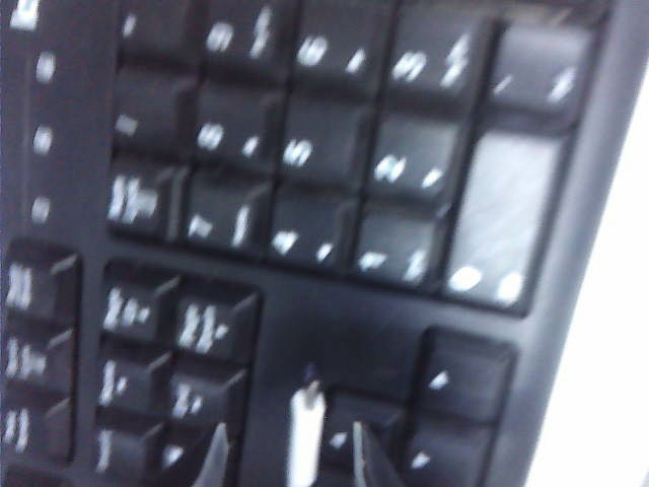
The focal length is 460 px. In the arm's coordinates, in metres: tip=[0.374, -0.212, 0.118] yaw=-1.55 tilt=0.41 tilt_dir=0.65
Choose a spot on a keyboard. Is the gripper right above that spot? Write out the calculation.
Keyboard: pixel (300, 222)
Where the gripper would land: (302, 407)
Error right in the picture ≈ -0.001 m
Error up in the picture ≈ 0.042 m
Picture right, in the arm's axes = (cos(yaw), sin(yaw)) = (cos(-1.55), sin(-1.55)) = (0.021, -1.000)
Picture up, in the arm's axes = (-sin(yaw), cos(yaw)) = (1.000, 0.021)
Move = error right · picture right + error up · picture up = -0.001 · (0.021, -1.000) + 0.042 · (1.000, 0.021) = (0.042, 0.002) m
New position = tip + move = (0.374, -0.212) + (0.042, 0.002) = (0.416, -0.210) m
Length of the move = √(0.042² + 0.002²) = 0.042 m
Lined up (within 0.02 m)? 0.042 ≥ 0.02, so no
